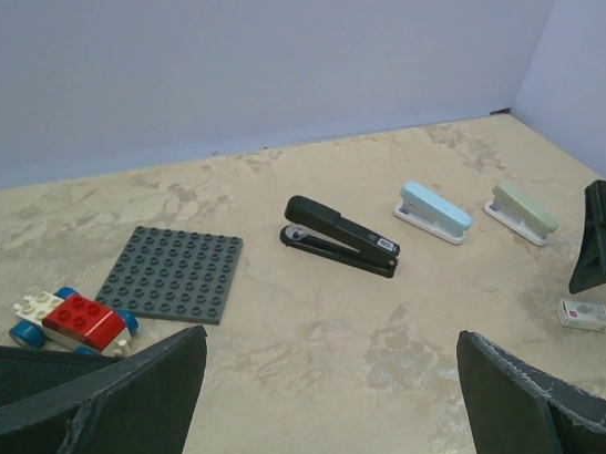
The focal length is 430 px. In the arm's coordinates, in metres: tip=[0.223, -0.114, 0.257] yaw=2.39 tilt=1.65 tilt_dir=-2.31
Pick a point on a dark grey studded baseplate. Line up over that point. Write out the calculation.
Dark grey studded baseplate: at (168, 274)
Where the gripper would land: below the image
Offset right in the image ≈ -0.167 m
Offset up in the image ≈ 0.249 m
Image right, in the arm's axes = (cos(yaw), sin(yaw)) = (cos(2.39), sin(2.39)) = (-0.731, 0.683)
Image up, in the arm's axes = (-sin(yaw), cos(yaw)) = (-0.683, -0.731)
Move = offset right × image right + offset up × image up = -0.167 × (-0.731, 0.683) + 0.249 × (-0.683, -0.731) = (-0.048, -0.296) m
New position = tip + move = (0.223, -0.114) + (-0.048, -0.296) = (0.175, -0.410) m
Distance to move = √((-0.048)² + (-0.296)²) = 0.300 m
Lined up already (within 0.02 m)? 0.300 ≥ 0.02, so no
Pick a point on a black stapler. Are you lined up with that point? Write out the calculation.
Black stapler: at (368, 251)
Where the gripper would land: below the image
Offset right in the image ≈ 0.052 m
Offset up in the image ≈ 0.297 m
Image right, in the arm's axes = (cos(yaw), sin(yaw)) = (cos(2.39), sin(2.39)) = (-0.731, 0.683)
Image up, in the arm's axes = (-sin(yaw), cos(yaw)) = (-0.683, -0.731)
Move = offset right × image right + offset up × image up = 0.052 × (-0.731, 0.683) + 0.297 × (-0.683, -0.731) = (-0.241, -0.182) m
New position = tip + move = (0.223, -0.114) + (-0.241, -0.182) = (-0.018, -0.296) m
Distance to move = √((-0.241)² + (-0.182)²) = 0.302 m
Lined up (within 0.02 m)? 0.302 ≥ 0.02, so no
